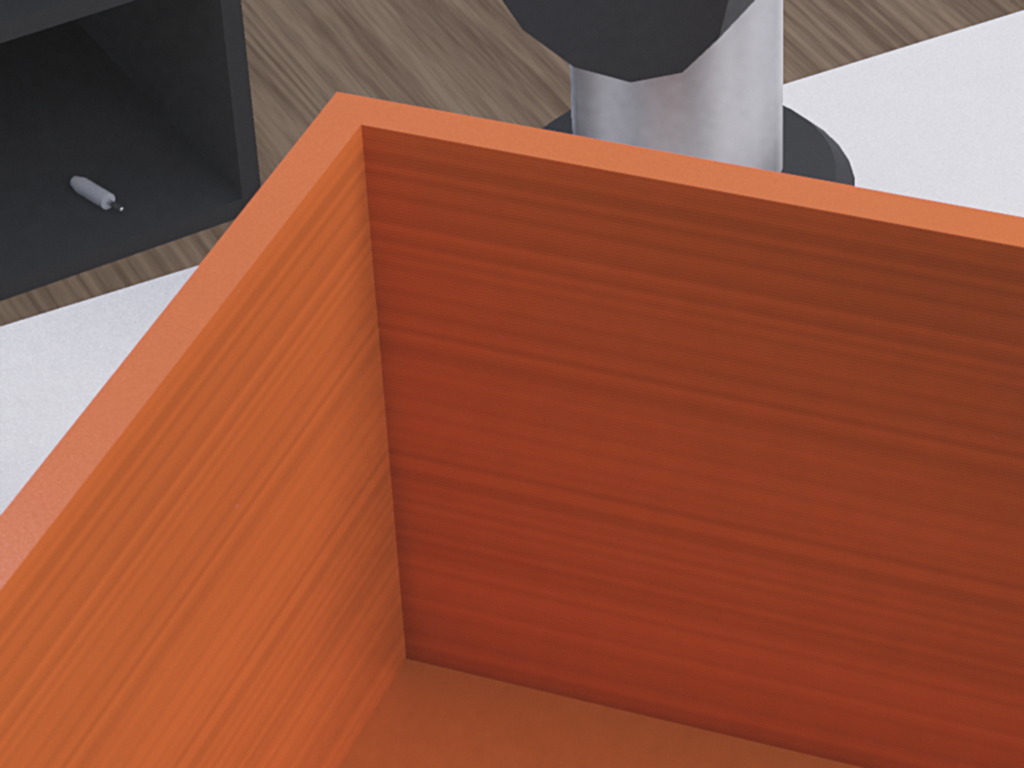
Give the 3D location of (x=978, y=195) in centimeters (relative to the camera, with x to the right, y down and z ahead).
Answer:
(10.1, -4.1, 75.1)

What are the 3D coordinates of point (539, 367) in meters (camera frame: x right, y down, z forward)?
(0.005, -0.003, 0.581)

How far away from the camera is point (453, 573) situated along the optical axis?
2.026ft

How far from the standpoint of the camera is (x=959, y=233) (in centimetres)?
53.2

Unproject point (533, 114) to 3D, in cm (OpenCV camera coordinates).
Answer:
(1.3, -16.8, 215.0)

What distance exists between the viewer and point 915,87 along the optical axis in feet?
2.58

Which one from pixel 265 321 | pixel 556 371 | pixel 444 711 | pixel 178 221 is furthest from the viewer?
pixel 178 221

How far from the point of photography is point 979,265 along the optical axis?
534 millimetres

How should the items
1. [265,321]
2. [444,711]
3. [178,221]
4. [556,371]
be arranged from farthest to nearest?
[178,221] > [444,711] > [556,371] > [265,321]

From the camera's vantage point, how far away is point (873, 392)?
1.826 feet

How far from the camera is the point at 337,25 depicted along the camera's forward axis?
2245mm

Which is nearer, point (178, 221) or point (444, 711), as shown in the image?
point (444, 711)

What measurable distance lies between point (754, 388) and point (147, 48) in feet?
5.25

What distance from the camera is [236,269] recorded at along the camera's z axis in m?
0.53

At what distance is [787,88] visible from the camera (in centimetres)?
78.9

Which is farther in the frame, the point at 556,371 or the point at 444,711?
the point at 444,711

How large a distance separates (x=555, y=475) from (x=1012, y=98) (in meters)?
0.23

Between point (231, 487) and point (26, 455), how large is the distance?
0.522ft

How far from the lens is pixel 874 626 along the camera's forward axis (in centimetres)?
58.7

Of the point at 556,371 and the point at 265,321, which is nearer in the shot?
the point at 265,321

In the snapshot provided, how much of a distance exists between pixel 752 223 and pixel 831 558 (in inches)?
2.64

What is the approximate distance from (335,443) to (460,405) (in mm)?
25

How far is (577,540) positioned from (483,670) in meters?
0.04
